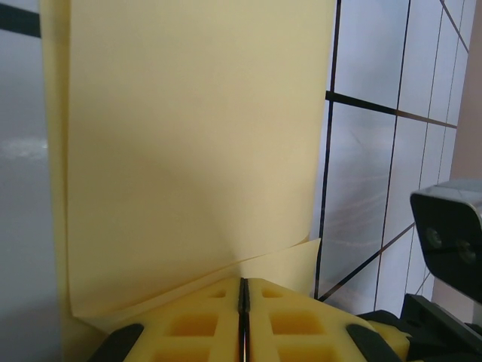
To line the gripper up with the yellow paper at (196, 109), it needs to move 1.3 cm to the left.
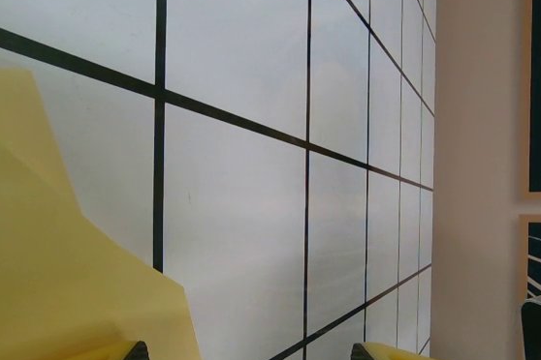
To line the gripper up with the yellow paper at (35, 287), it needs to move 4.6 cm to the left.
